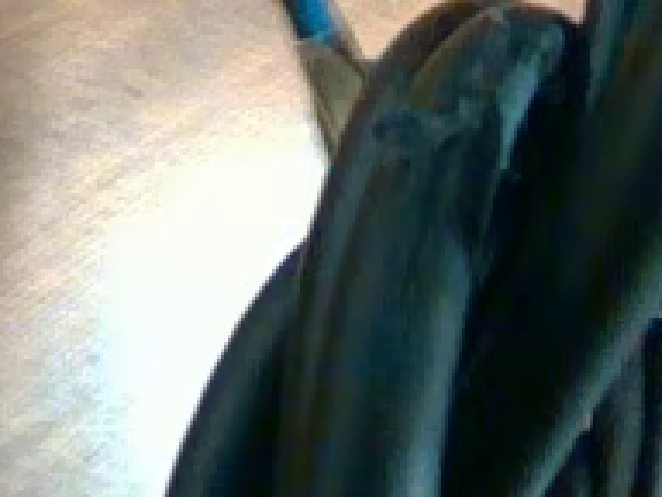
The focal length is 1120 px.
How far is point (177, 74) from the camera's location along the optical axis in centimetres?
30.4

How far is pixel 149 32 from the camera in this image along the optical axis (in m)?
0.30

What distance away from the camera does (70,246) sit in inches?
10.97

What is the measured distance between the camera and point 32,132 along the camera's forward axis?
27.5cm

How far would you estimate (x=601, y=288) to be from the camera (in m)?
0.08

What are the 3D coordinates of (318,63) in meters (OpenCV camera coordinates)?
(-0.004, -0.056, 0.335)

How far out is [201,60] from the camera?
12.18 inches

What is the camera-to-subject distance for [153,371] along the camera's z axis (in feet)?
0.95

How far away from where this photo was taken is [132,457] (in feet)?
0.93

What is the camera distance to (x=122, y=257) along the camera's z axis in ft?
0.94
